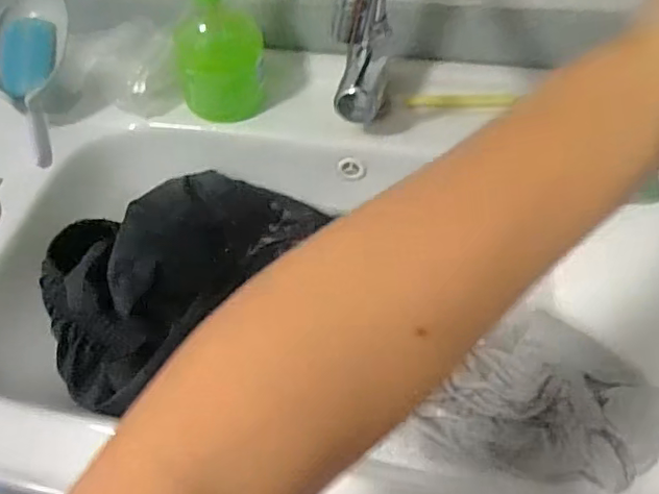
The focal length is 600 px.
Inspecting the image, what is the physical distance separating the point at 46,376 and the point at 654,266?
528 millimetres

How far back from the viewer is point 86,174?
0.543 meters

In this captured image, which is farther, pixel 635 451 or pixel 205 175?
pixel 205 175

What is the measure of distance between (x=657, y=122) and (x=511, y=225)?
0.068 m

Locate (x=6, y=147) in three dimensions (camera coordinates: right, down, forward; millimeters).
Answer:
(-316, -98, 555)

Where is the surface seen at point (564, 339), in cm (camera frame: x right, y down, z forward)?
(19.5, 7.8, 52.0)

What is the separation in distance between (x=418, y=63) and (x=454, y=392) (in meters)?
0.320

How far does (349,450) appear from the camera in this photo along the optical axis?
0.679 ft

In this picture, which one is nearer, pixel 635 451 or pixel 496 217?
pixel 496 217

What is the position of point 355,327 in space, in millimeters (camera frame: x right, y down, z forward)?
(8, 27, 203)

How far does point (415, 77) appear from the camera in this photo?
1.974 ft

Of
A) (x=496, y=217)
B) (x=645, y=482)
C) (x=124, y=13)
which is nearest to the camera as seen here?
(x=496, y=217)

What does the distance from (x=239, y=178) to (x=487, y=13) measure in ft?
0.914

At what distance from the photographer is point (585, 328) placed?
1.752 feet

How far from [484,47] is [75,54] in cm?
39.1

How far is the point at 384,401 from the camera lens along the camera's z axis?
20.6 cm

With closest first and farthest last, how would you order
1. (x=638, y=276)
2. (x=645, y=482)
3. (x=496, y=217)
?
(x=496, y=217), (x=645, y=482), (x=638, y=276)

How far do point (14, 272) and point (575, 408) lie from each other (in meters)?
0.463

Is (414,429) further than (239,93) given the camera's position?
No

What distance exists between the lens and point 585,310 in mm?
544

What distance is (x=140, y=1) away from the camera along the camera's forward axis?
60.2 centimetres

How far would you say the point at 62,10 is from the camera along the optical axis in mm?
573

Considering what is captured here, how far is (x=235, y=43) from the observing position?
555 millimetres
